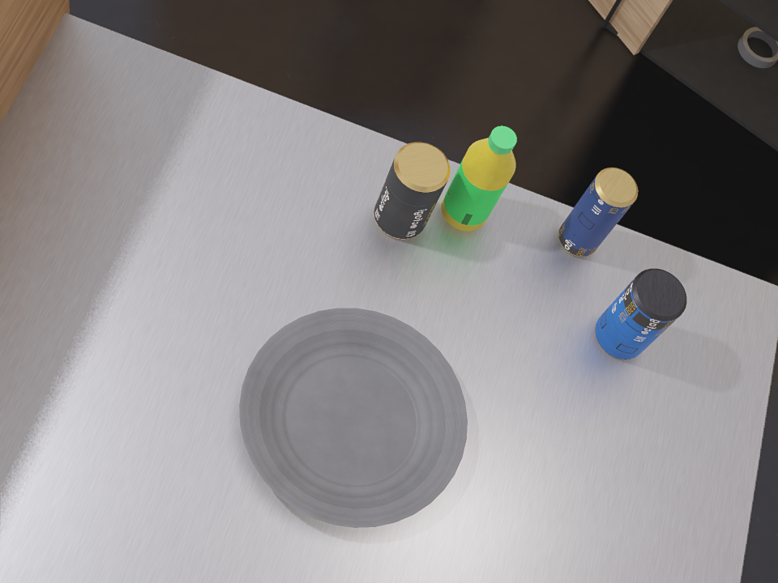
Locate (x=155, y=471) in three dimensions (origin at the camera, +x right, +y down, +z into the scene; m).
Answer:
(-0.247, 0.190, 1.224)

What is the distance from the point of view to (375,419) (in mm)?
1297

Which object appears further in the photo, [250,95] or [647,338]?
[250,95]

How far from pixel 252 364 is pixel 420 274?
245 millimetres

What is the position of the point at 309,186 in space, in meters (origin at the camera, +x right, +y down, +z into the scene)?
(-0.096, -0.128, 1.414)

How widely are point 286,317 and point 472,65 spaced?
4.256ft

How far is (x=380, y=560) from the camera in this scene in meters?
1.23

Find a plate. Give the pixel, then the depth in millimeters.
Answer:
(353, 417), 1293 millimeters

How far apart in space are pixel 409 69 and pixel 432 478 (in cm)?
135.9

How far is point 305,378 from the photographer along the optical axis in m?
1.30

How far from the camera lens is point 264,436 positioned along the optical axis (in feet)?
4.10

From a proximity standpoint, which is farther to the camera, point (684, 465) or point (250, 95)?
point (250, 95)

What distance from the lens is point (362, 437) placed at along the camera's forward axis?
1.28 meters

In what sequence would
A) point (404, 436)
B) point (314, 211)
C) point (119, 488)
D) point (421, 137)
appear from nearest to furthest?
point (119, 488)
point (404, 436)
point (314, 211)
point (421, 137)

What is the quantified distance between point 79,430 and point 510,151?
1.854 feet

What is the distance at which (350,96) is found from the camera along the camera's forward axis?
2.38 metres

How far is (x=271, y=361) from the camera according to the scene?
128.6 centimetres

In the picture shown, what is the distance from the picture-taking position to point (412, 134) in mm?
2376
